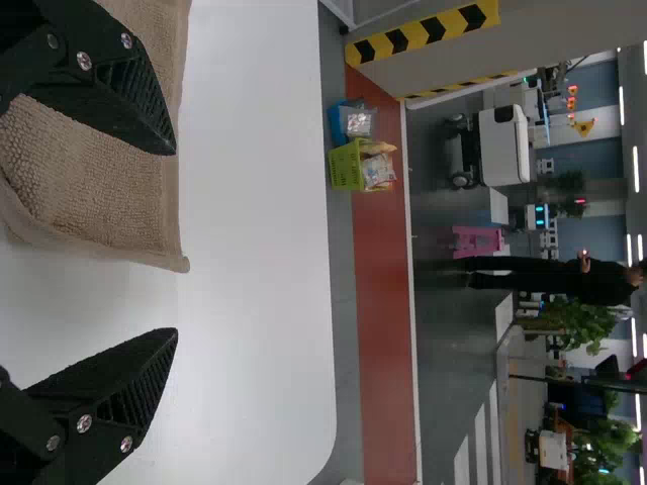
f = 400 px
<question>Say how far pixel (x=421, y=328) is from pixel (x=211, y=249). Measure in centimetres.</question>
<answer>299.3 centimetres</answer>
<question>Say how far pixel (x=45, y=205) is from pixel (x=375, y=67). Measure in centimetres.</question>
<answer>234.7 centimetres</answer>
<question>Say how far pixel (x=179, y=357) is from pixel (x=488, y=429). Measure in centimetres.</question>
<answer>590.5 centimetres</answer>
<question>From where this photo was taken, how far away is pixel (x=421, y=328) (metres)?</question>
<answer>3.094 metres</answer>
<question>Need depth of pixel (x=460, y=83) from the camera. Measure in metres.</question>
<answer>2.558 metres</answer>
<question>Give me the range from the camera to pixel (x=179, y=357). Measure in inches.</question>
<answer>10.4 inches</answer>
